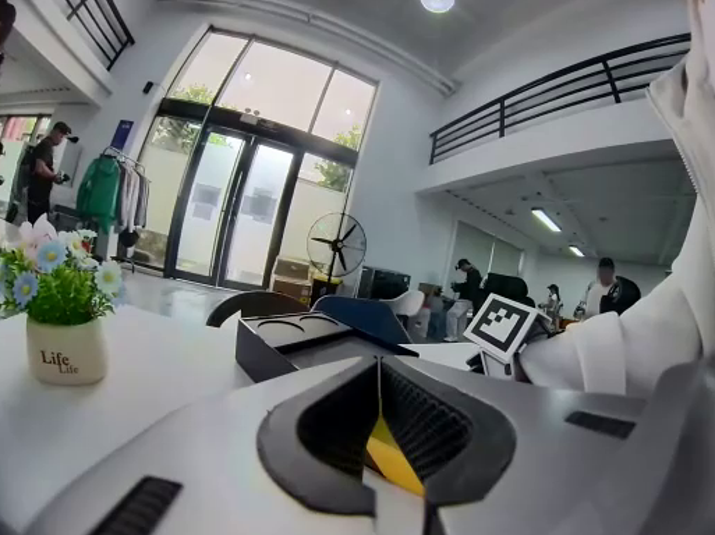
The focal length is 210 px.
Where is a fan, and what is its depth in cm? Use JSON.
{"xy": [337, 244], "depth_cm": 248.1}
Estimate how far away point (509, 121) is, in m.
2.437
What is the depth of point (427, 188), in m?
3.548
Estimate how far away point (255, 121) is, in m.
2.697
